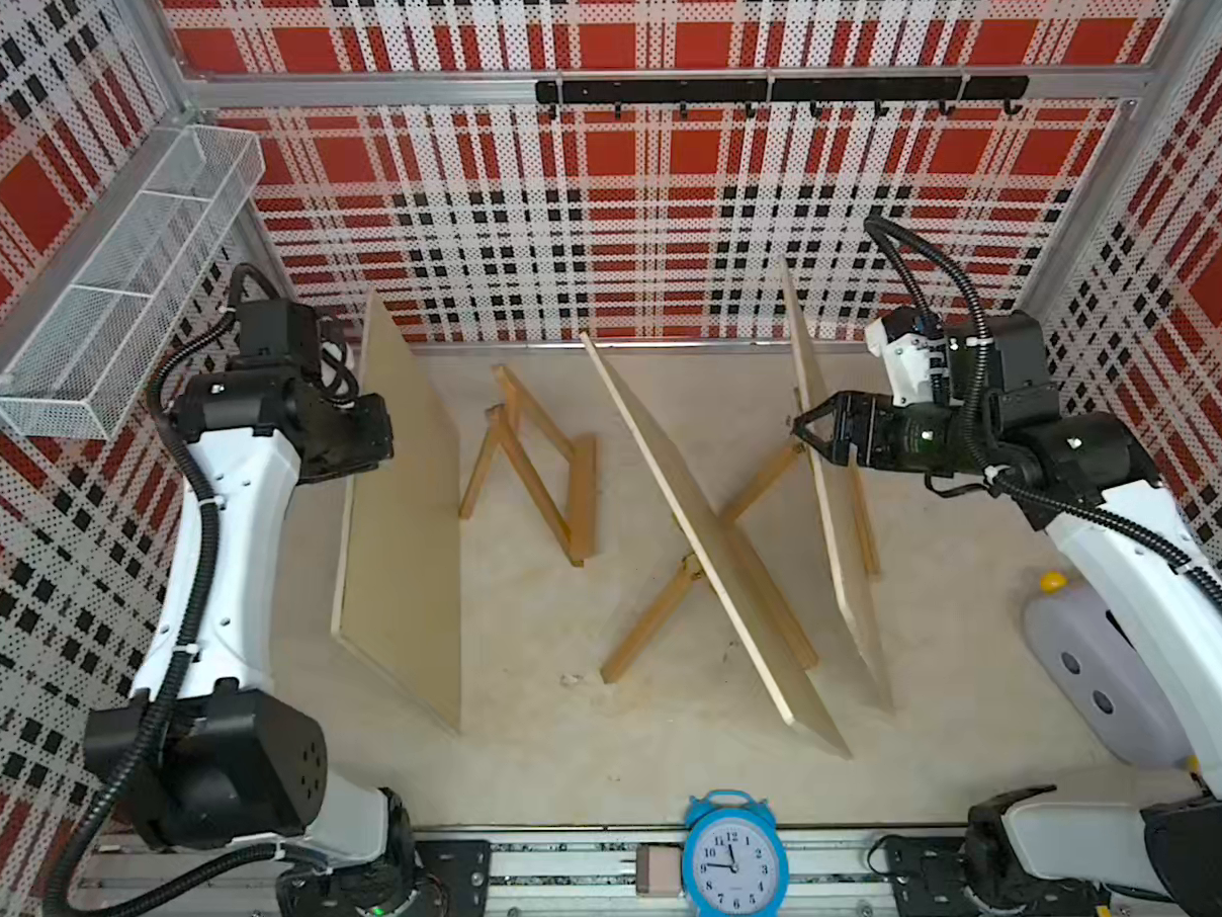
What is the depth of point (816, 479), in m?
0.677
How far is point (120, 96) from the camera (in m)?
0.830
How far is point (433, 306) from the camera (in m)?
1.224
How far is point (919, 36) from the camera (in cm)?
88.5
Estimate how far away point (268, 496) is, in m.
0.497
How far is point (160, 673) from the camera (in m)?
0.418
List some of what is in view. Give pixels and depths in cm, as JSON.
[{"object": "black hook rail", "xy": [953, 91], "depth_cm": 90.9}, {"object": "blue alarm clock", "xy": [736, 845], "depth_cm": 75.0}, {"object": "small beige box", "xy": [658, 866], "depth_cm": 74.8}, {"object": "aluminium base rail", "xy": [500, 908], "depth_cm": 73.8}]
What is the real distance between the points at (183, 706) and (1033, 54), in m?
1.072
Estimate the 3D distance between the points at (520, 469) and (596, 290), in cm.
44.2
